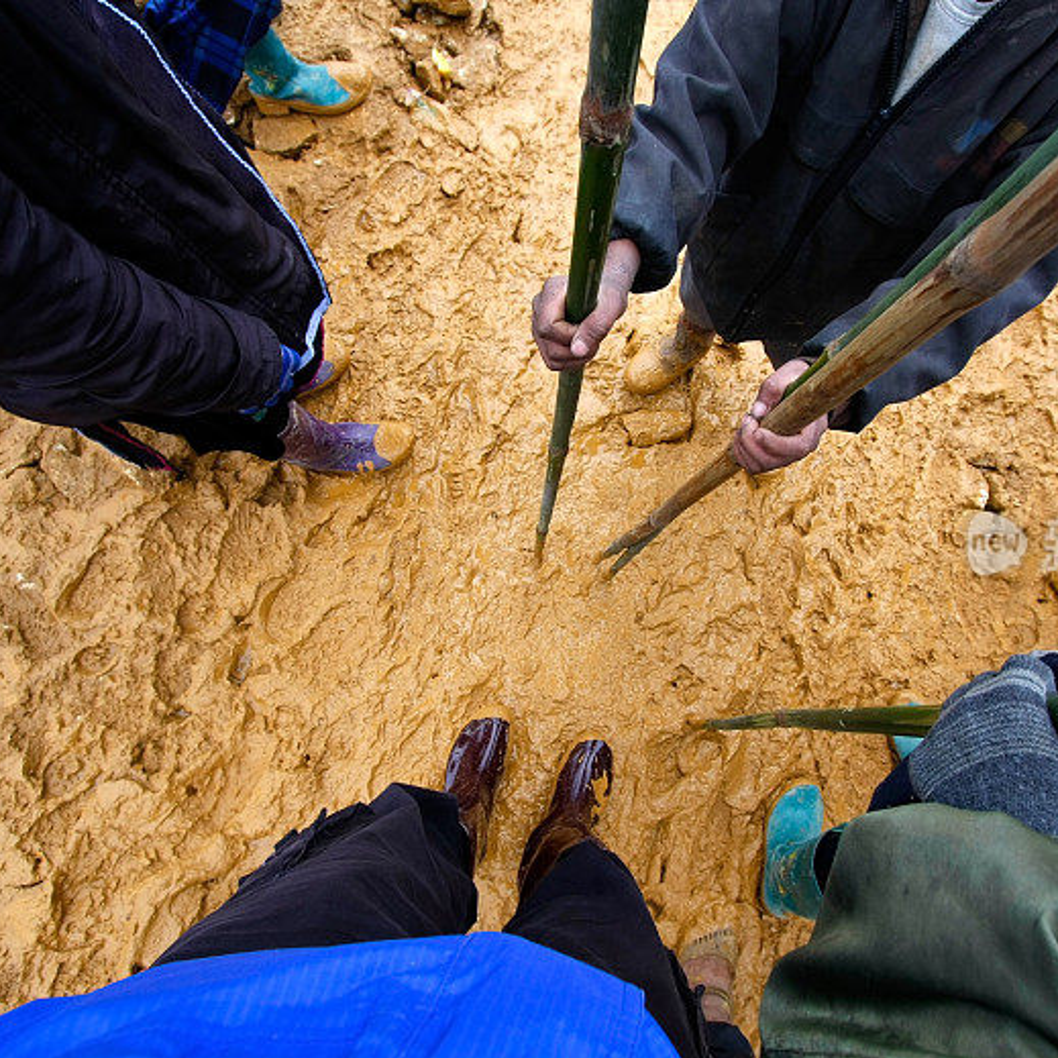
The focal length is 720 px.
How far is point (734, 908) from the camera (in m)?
0.945
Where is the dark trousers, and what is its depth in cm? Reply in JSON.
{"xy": [441, 895], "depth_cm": 70.5}
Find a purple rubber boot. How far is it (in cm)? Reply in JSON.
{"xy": [343, 443], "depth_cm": 105.7}
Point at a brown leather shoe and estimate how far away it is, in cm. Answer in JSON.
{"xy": [569, 810], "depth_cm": 94.7}
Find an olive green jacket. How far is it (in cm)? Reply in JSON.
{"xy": [967, 963], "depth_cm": 39.7}
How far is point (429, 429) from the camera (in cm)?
115.3
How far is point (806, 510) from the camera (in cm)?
111.4
